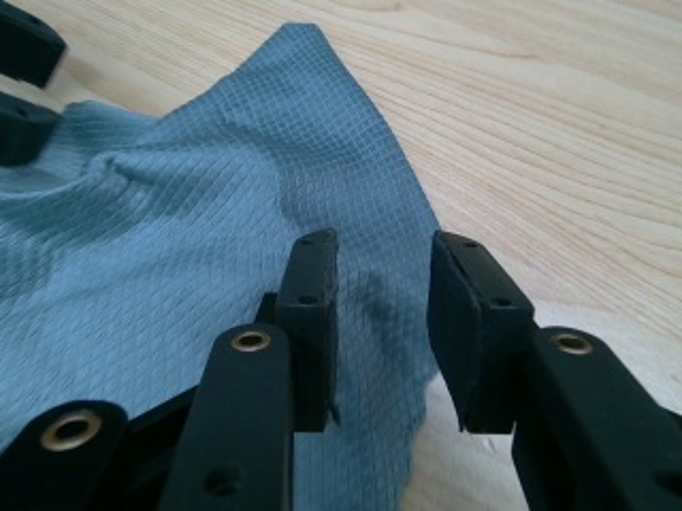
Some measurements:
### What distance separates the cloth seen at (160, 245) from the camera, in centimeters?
It's roughly 13.1cm from the lens.

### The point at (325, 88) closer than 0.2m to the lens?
Yep

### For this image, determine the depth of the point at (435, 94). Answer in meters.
The point at (435, 94) sits about 0.183m away.

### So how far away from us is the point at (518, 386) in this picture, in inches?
Depth: 2.8in.

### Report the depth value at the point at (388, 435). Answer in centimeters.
Somewhere near 10.4cm.

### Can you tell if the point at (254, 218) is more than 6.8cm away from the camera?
Yep

